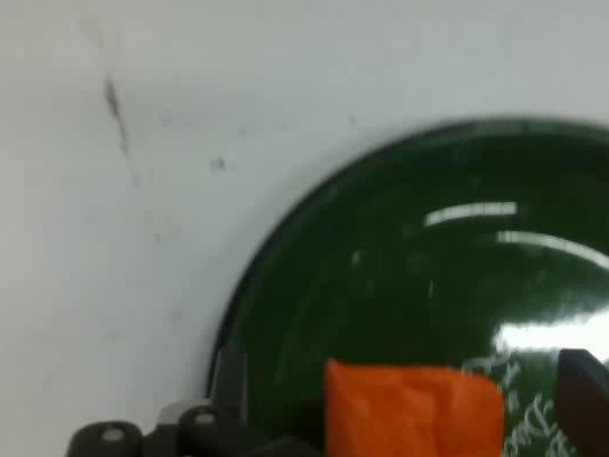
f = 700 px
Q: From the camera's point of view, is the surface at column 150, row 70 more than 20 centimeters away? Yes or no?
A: yes
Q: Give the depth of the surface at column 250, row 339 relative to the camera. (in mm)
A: approx. 255 millimeters
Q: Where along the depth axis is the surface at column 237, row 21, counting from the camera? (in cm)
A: approx. 33.7 centimeters
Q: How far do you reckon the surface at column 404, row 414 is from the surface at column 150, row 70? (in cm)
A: approx. 20.5 centimeters
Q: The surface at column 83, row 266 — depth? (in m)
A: approx. 0.295 meters
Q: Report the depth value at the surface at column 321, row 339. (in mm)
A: approx. 270 millimeters
